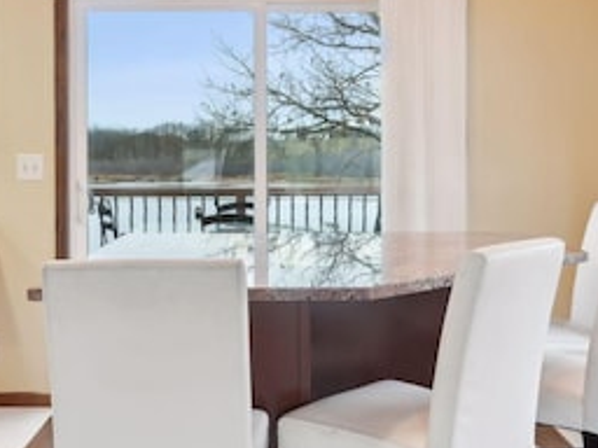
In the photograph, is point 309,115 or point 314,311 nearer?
point 314,311

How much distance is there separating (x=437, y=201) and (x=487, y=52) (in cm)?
78

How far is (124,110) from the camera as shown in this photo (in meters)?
4.22

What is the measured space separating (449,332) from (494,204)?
8.27 feet

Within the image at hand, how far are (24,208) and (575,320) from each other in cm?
257

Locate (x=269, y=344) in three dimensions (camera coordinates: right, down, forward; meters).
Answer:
(-0.07, 0.30, 2.15)

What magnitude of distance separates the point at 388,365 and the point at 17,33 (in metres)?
2.56

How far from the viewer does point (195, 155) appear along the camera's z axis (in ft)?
14.0

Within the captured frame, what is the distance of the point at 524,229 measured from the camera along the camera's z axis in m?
4.23

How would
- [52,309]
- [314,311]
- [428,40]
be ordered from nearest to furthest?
1. [52,309]
2. [314,311]
3. [428,40]

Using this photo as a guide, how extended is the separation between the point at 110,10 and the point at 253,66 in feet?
2.51

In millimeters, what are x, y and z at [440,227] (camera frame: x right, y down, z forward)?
(674, 11, 4049)

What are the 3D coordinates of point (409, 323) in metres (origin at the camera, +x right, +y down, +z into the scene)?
(0.33, 0.30, 2.57)

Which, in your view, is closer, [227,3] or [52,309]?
[52,309]

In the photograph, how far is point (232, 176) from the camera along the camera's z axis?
4257mm

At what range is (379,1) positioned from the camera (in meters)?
4.03

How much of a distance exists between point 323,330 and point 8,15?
2502mm

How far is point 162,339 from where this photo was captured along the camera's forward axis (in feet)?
5.55

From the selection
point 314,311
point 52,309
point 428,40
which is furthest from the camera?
point 428,40

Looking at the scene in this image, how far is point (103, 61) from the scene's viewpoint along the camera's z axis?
417 centimetres

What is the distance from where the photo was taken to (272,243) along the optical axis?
274cm

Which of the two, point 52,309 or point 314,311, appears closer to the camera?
point 52,309

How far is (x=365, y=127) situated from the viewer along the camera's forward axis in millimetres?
4252
